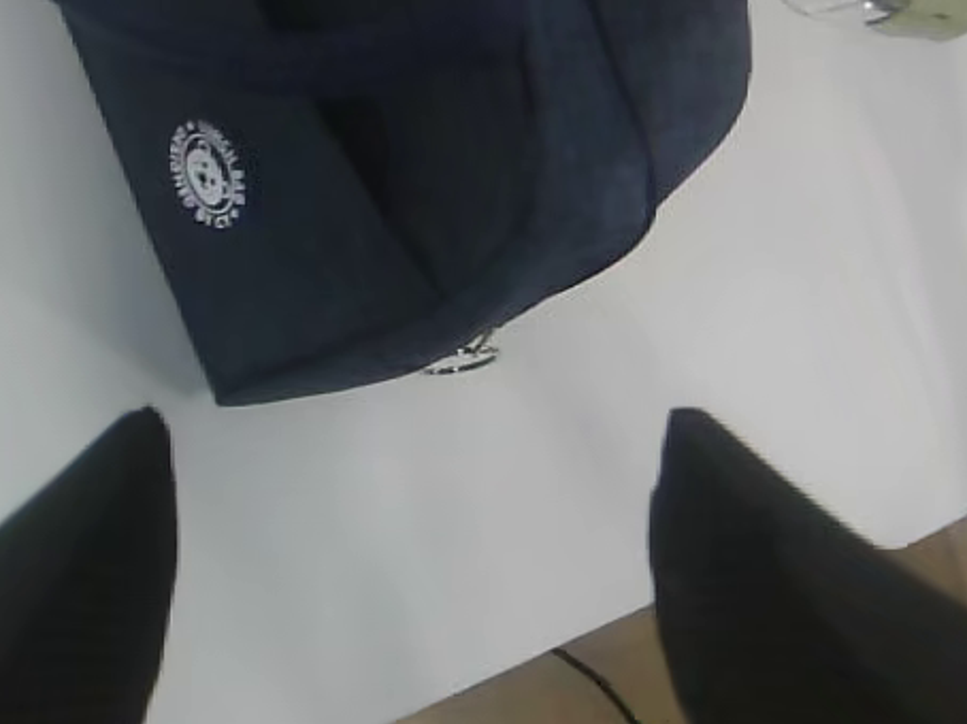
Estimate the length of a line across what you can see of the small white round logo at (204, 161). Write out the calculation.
Physical span ≈ 2.3 cm
Opposite edges: (195, 122), (222, 229)
Apparent span = sqrt((222 - 195)^2 + (229 - 122)^2) = 110 px
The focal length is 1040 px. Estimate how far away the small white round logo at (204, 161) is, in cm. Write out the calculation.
Depth = focal length * physical span / apparent span = 1040 * 2.3 / 110 = 21.7 cm
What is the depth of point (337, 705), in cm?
27.0
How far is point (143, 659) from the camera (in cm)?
10.6
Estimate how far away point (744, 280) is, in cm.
39.3
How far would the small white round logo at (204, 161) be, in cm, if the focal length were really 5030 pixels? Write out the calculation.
Depth = focal length * physical span / apparent span = 5030 * 2.3 / 110 = 105.2 cm
